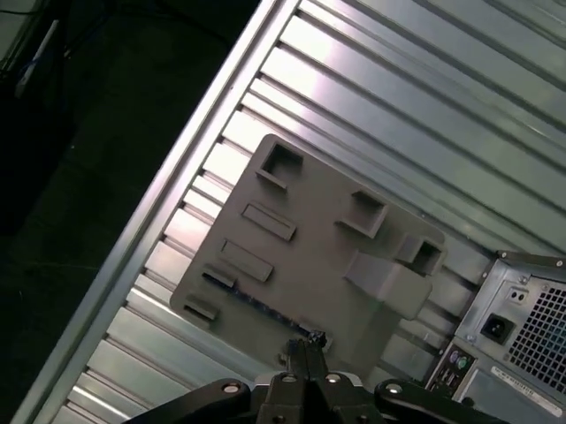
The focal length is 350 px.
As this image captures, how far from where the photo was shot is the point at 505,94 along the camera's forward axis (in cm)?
37.5

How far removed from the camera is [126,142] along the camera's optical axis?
115.6 cm

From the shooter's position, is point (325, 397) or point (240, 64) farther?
point (240, 64)

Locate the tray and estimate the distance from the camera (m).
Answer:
(310, 239), 0.362 m

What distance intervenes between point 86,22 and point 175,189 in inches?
43.37

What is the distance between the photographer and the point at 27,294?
115.0cm

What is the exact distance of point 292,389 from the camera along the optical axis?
0.344ft

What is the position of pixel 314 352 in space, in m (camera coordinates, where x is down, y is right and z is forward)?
(0.057, 0.014, 0.147)

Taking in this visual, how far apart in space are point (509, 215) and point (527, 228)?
0.077ft

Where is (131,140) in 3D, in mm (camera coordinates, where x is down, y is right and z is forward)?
(-255, -498, 1156)

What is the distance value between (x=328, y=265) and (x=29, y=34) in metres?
1.222

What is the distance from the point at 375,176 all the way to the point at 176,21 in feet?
3.573

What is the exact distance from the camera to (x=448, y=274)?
372 millimetres

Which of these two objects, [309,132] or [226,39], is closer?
[309,132]

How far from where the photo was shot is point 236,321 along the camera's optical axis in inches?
14.13

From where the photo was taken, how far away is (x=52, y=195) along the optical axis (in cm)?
116.1

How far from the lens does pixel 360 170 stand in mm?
372

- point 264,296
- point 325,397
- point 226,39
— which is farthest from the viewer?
point 226,39
